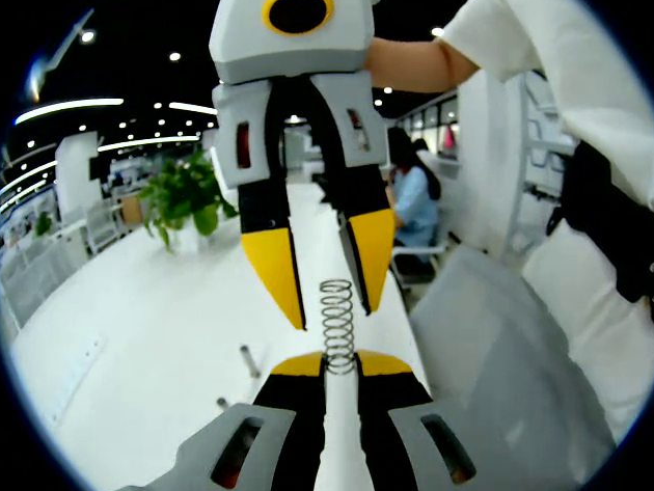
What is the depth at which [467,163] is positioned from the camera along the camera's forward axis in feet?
7.107

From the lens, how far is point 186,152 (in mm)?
4807

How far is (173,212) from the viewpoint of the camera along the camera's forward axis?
49.0 cm

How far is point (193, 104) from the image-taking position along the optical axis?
372.2cm

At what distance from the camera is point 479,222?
2.014 m

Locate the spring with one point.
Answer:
(337, 318)

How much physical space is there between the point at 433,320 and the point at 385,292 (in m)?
0.135

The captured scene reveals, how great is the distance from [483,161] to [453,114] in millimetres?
2039

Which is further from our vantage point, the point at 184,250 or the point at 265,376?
the point at 184,250

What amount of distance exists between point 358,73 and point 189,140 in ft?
21.790

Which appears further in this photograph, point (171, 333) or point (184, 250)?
point (184, 250)

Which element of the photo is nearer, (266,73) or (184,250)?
(266,73)

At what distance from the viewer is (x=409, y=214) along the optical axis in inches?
40.40

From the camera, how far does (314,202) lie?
1.105 meters

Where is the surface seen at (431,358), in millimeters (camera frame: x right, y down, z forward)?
(153, 167, 268)

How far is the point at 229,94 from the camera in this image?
86 mm

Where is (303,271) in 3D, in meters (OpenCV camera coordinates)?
(-0.054, 0.059, 0.502)

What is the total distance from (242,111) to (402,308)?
1.260ft
